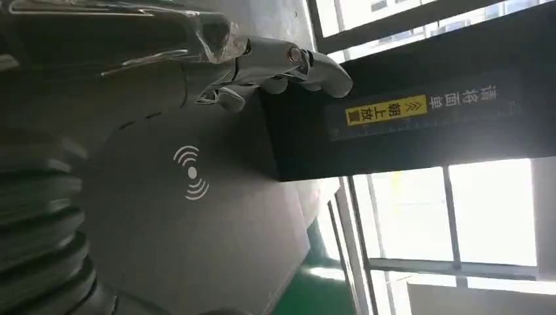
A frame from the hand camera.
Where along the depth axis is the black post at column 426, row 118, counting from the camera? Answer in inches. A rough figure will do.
approximately 15in
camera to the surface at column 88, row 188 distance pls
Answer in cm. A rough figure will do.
approximately 22cm
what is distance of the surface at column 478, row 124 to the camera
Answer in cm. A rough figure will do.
approximately 34cm
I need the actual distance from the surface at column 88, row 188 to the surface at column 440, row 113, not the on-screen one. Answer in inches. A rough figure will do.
approximately 15in
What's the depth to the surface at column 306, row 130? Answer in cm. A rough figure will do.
approximately 46cm
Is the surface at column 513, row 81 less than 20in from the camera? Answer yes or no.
yes
